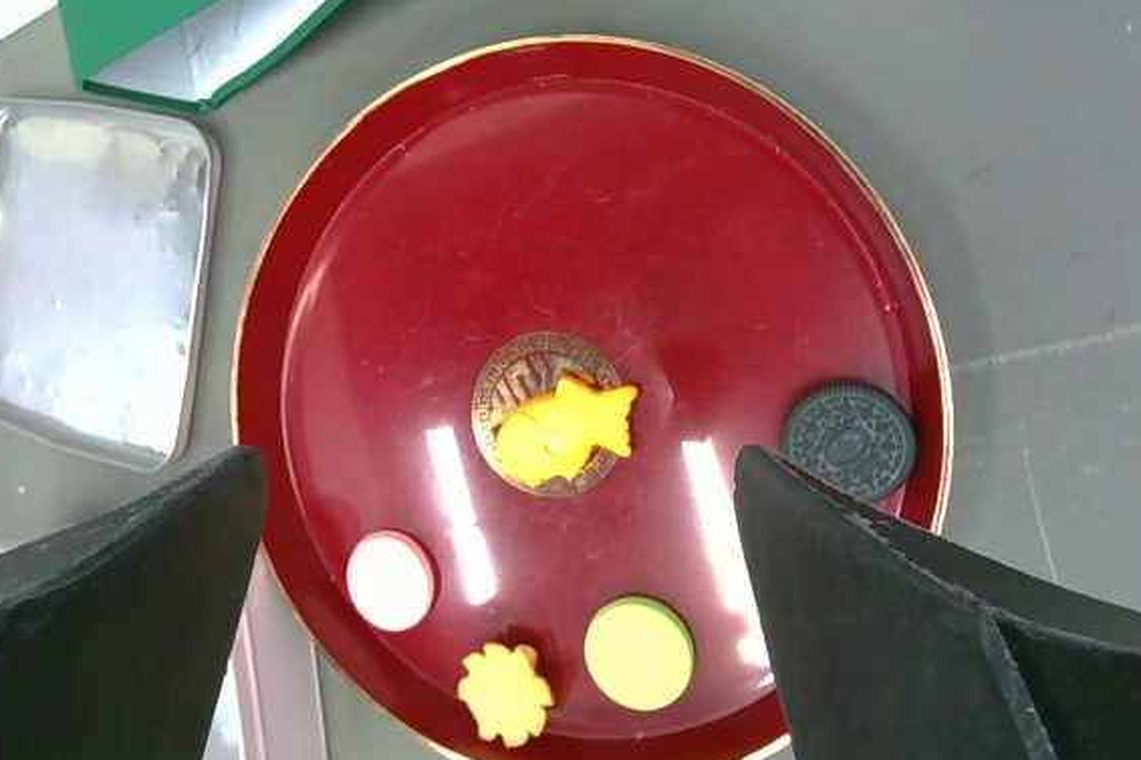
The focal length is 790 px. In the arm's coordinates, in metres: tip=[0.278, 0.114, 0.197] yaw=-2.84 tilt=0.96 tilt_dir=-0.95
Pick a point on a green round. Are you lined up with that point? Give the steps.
Green round: pixel (640, 650)
Where the gripper would land if lowered straight down: (687, 413)
Offset right in the picture ≈ -0.017 m
Offset up in the picture ≈ -0.096 m
Picture right, in the arm's axes = (cos(yaw), sin(yaw)) = (cos(-2.84), sin(-2.84)) = (-0.955, -0.297)
Picture up, in the arm's axes = (-sin(yaw), cos(yaw)) = (0.297, -0.955)
Move = offset right · picture right + offset up · picture up = -0.017 · (-0.955, -0.297) + (-0.096) · (0.297, -0.955) = (-0.012, 0.097) m
New position = tip + move = (0.278, 0.114) + (-0.012, 0.097) = (0.266, 0.211) m
Length of the move = √((-0.012)² + 0.097²) = 0.098 m
Lined up (within 0.02 m)? 0.098 ≥ 0.02, so no
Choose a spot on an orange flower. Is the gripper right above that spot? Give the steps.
Orange flower: pixel (506, 692)
Where the gripper would land if lowered straight down: (687, 413)
Offset right in the picture ≈ -0.074 m
Offset up in the picture ≈ -0.120 m
Picture right, in the arm's axes = (cos(yaw), sin(yaw)) = (cos(-2.84), sin(-2.84)) = (-0.955, -0.297)
Picture up, in the arm's axes = (-sin(yaw), cos(yaw)) = (0.297, -0.955)
Move = offset right · picture right + offset up · picture up = -0.074 · (-0.955, -0.297) + (-0.120) · (0.297, -0.955) = (0.035, 0.137) m
New position = tip + move = (0.278, 0.114) + (0.035, 0.137) = (0.313, 0.251) m
Length of the move = √(0.035² + 0.137²) = 0.141 m
Lined up (within 0.02 m)? 0.141 ≥ 0.02, so no
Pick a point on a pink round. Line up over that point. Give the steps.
Pink round: pixel (392, 581)
Where the gripper would land if lowered straight down: (687, 413)
Offset right in the picture ≈ -0.134 m
Offset up in the picture ≈ -0.082 m
Picture right, in the arm's axes = (cos(yaw), sin(yaw)) = (cos(-2.84), sin(-2.84)) = (-0.955, -0.297)
Picture up, in the arm's axes = (-sin(yaw), cos(yaw)) = (0.297, -0.955)
Move = offset right · picture right + offset up · picture up = -0.134 · (-0.955, -0.297) + (-0.082) · (0.297, -0.955) = (0.104, 0.118) m
New position = tip + move = (0.278, 0.114) + (0.104, 0.118) = (0.382, 0.232) m
Length of the move = √(0.104² + 0.118²) = 0.157 m
Lined up before moving (within 0.02 m)? 0.157 ≥ 0.02, so no
